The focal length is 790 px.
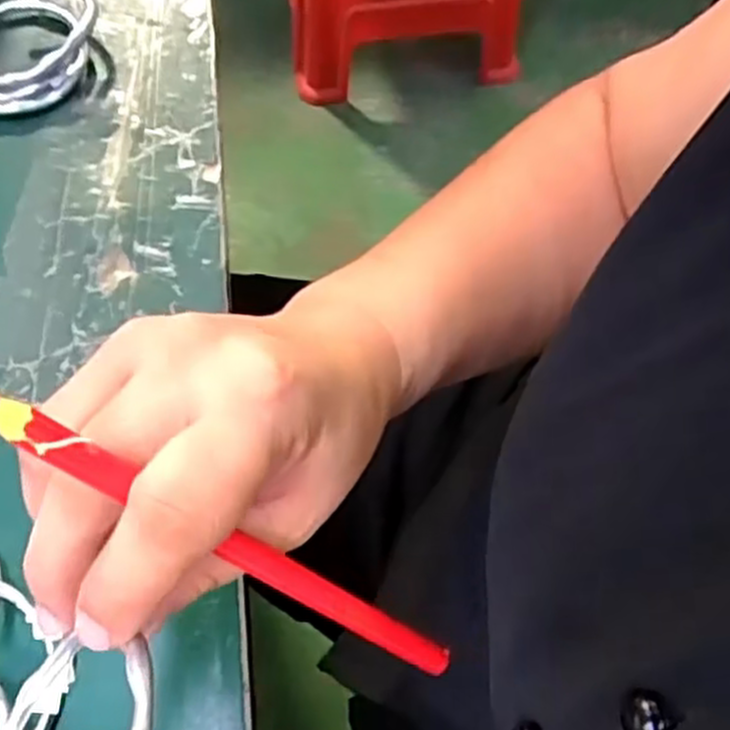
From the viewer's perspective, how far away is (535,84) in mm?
1394

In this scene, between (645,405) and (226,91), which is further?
(226,91)

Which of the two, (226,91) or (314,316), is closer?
(314,316)

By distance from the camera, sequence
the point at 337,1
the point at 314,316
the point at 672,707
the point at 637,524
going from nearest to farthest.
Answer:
1. the point at 672,707
2. the point at 637,524
3. the point at 314,316
4. the point at 337,1

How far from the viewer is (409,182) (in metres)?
1.27

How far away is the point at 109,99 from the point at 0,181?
0.220 ft

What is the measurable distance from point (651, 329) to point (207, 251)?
212 mm

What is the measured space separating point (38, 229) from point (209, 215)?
76 millimetres

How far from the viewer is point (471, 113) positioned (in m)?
1.33

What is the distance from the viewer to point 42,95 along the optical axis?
0.39 m

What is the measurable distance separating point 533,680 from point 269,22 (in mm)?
1603

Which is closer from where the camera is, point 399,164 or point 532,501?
point 532,501

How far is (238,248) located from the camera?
122.0cm

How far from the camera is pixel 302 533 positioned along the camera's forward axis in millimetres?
216

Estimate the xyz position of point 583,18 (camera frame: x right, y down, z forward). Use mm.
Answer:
(397, -627, 1475)

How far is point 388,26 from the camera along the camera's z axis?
129.8 centimetres

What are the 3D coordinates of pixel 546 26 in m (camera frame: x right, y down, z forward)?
(0.327, -0.606, 1.460)

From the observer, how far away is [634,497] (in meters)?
0.19

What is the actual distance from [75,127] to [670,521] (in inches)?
12.97

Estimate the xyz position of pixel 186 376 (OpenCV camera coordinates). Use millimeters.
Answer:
(-43, 3, 191)

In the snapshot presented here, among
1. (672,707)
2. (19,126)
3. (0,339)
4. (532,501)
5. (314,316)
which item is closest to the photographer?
(672,707)

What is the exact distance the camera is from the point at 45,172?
376mm

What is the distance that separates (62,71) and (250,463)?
11.38 inches
